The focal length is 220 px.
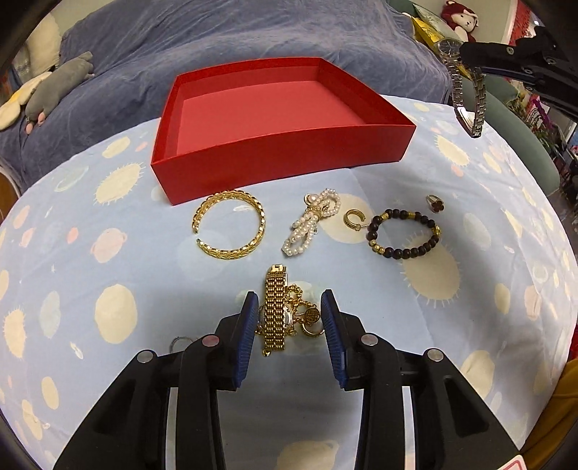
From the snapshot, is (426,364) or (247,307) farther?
(247,307)

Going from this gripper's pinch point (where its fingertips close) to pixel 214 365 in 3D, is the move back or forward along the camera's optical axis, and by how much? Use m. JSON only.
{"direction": "back", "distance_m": 0.063}

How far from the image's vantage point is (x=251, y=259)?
15.4 centimetres

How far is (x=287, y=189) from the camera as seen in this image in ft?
0.615

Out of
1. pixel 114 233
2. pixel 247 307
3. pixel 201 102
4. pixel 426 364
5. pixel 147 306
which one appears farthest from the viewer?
pixel 201 102

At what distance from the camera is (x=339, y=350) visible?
74 mm

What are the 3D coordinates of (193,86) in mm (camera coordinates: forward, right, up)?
(264, -152, 245)

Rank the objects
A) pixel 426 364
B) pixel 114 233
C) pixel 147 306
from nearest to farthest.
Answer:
pixel 426 364 → pixel 147 306 → pixel 114 233

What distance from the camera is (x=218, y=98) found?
0.277m

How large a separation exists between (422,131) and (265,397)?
380 mm

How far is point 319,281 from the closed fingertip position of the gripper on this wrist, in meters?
0.029

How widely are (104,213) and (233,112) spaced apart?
20.1 cm

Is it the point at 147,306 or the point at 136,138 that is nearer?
the point at 147,306

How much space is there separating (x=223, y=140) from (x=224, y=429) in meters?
0.260

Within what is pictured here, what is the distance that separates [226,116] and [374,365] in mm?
297

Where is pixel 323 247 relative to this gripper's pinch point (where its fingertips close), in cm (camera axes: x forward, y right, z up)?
(3.2, 2.4, 3.1)

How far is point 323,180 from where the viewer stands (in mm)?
196

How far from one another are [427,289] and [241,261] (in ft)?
0.471

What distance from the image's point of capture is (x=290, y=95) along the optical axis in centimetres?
28.5

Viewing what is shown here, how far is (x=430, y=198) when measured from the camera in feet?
0.645

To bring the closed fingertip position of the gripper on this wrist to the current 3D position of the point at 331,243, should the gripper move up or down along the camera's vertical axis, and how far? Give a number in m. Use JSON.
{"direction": "up", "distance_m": 0.034}

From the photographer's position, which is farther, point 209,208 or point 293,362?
point 209,208

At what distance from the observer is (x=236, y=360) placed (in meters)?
0.071

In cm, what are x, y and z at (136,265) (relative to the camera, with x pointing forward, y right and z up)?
(14.4, -12.0, -1.7)

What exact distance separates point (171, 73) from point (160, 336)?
0.760 m

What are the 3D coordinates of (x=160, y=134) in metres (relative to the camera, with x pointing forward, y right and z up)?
(0.158, -0.116, 0.097)

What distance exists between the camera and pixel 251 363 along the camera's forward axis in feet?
0.392
